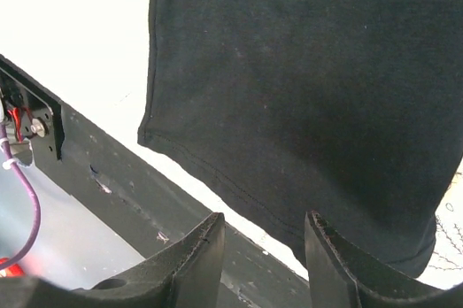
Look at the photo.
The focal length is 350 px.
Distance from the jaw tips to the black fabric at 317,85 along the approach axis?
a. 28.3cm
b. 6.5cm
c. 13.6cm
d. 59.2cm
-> b
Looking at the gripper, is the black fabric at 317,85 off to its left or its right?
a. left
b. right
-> b
